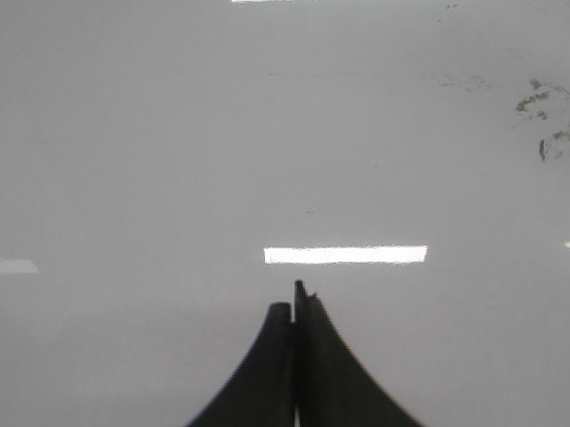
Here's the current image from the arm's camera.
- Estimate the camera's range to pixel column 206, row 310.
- 32.3 cm
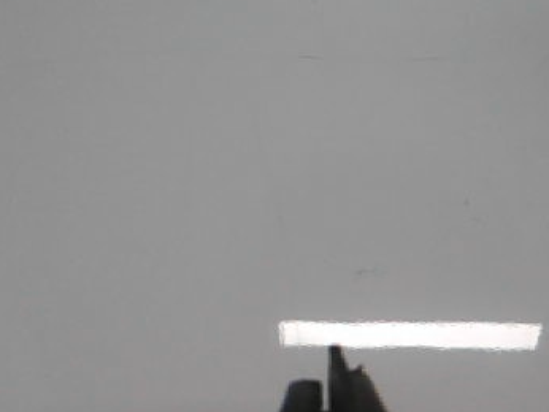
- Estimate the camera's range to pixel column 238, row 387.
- 32.5 cm
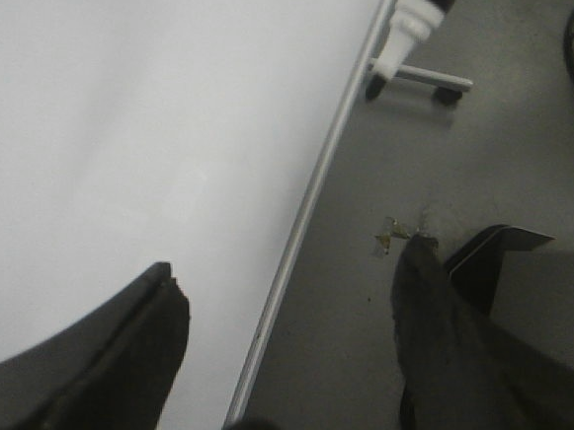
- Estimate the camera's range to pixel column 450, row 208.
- 113.5 cm
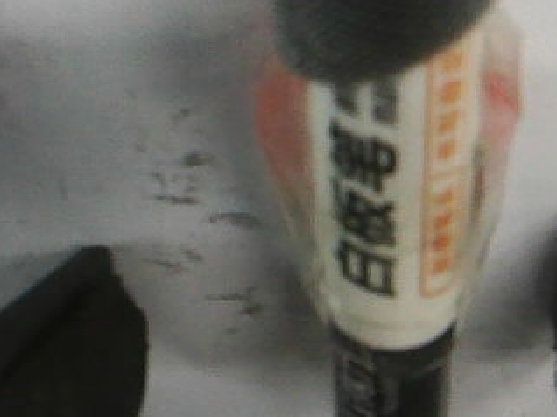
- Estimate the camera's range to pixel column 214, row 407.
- 14.6 cm
